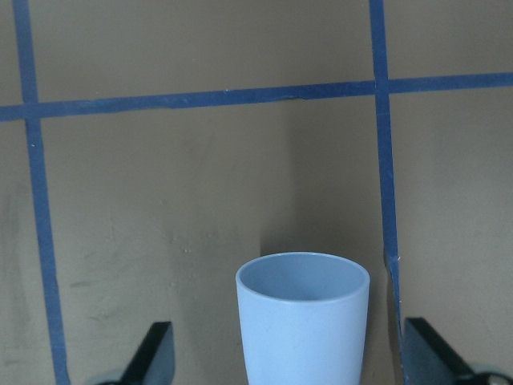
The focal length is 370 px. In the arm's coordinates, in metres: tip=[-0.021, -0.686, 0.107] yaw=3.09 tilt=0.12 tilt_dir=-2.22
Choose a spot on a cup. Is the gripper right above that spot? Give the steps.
Cup: pixel (285, 282)
Going straight down, the gripper lands at: (278, 307)
Error right in the image ~ 0.012 m
Error up in the image ~ -0.004 m
Image right, in the arm's axes = (cos(yaw), sin(yaw)) = (cos(3.09), sin(3.09)) = (-0.999, 0.052)
Image up, in the arm's axes = (-sin(yaw), cos(yaw)) = (-0.052, -0.999)
Move = error right * image right + error up * image up = 0.012 * (-0.999, 0.052) + (-0.004) * (-0.052, -0.999) = (-0.012, 0.005) m
New position = tip + move = (-0.021, -0.686) + (-0.012, 0.005) = (-0.033, -0.681) m
Distance to move = sqrt((-0.012)**2 + 0.005**2) = 0.013 m
Lined up (within 0.02 m)? 0.013 < 0.02, so yes
